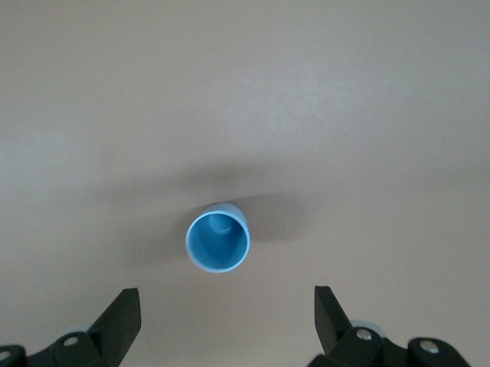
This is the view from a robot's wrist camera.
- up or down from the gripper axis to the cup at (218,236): down
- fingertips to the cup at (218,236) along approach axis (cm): 29.1
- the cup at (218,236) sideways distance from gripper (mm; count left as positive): 30
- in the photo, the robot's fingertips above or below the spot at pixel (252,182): below
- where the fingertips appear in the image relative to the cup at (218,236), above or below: below
